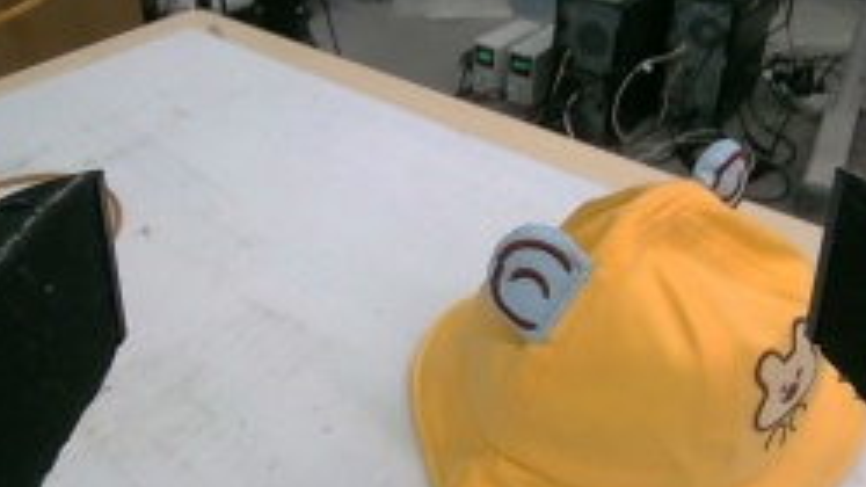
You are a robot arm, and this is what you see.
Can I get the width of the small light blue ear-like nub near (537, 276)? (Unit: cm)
3.5 centimeters.
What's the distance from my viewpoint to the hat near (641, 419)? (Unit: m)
0.285 meters.
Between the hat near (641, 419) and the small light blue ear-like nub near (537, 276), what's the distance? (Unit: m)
0.065 meters.
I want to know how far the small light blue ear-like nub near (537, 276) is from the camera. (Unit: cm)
29.8 centimeters.
